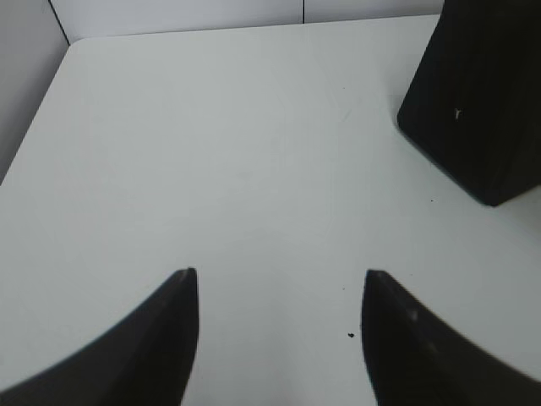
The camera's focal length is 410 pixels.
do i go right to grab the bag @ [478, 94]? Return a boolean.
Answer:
True
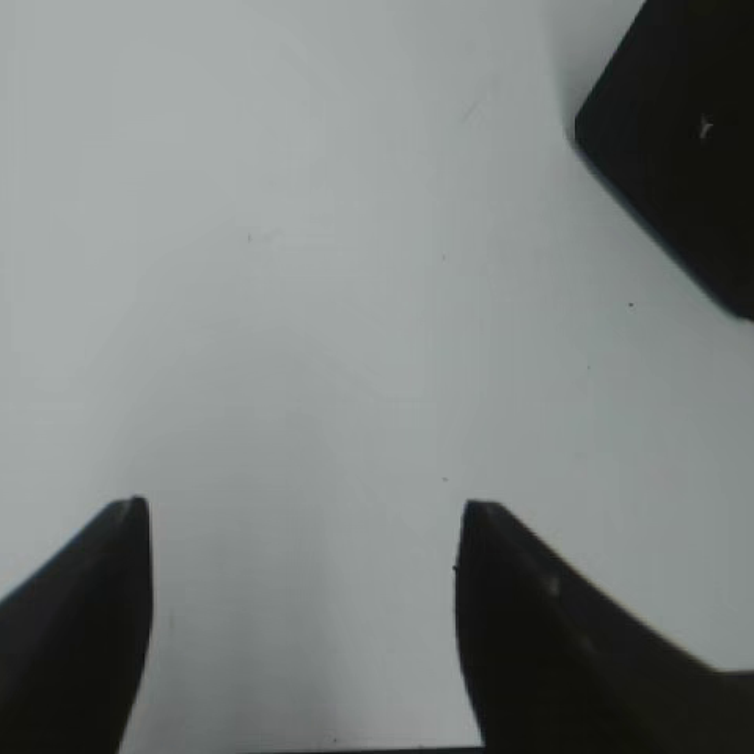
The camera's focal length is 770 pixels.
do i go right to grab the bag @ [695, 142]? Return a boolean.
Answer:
True
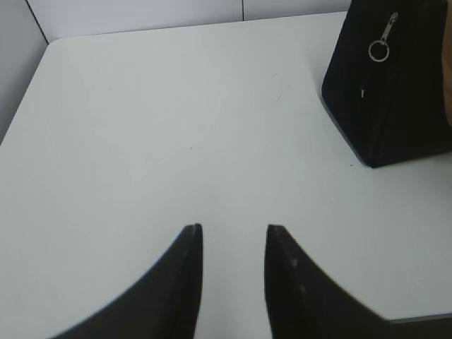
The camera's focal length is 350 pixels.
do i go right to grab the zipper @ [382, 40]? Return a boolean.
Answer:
True
